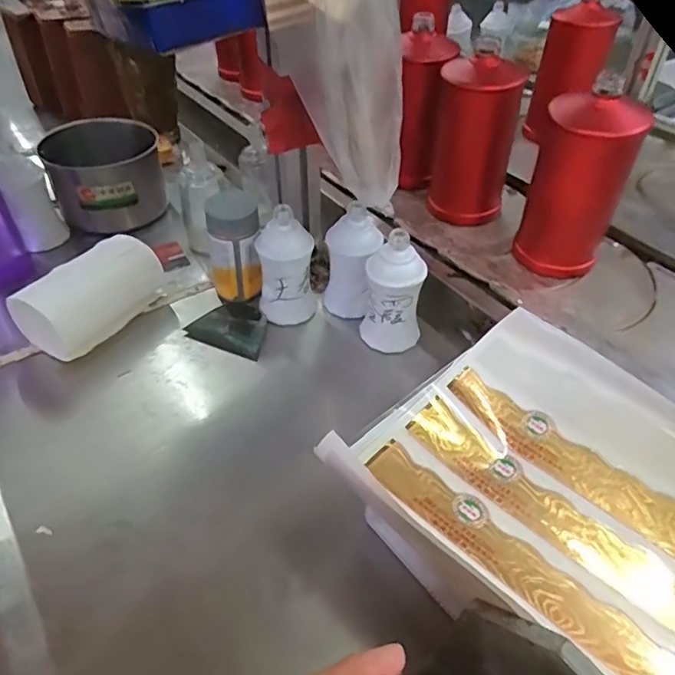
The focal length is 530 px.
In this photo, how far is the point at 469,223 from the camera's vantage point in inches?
25.12

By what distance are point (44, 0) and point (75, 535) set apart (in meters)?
0.910

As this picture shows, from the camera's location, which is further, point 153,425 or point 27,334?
point 27,334

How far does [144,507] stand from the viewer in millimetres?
460

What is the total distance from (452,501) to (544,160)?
1.176 feet

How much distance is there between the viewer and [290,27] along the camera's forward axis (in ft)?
1.279

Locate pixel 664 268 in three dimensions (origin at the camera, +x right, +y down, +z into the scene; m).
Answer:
(0.351, -0.074, 0.566)

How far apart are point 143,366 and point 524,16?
1.173 m

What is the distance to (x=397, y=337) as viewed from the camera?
20.77 inches

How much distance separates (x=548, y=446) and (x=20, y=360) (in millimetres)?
476

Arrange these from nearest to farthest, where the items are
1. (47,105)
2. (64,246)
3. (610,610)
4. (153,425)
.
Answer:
(610,610) → (153,425) → (64,246) → (47,105)

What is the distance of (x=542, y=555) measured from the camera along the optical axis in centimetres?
32.6

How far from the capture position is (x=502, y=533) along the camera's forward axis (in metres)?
0.331

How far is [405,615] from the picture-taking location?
0.355 meters

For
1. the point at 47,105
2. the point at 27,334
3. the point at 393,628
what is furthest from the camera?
the point at 47,105

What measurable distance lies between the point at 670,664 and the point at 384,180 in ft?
1.162

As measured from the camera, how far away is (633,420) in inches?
16.06

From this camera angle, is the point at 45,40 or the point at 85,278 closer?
the point at 85,278

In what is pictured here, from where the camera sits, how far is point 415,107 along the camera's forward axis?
2.080 feet

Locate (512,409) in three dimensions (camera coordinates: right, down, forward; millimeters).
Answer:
(135, 55, 406)

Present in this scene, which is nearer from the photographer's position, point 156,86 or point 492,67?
point 492,67

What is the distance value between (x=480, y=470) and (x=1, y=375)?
1.426 feet

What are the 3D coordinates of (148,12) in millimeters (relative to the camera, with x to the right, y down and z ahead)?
(-119, -205, 333)
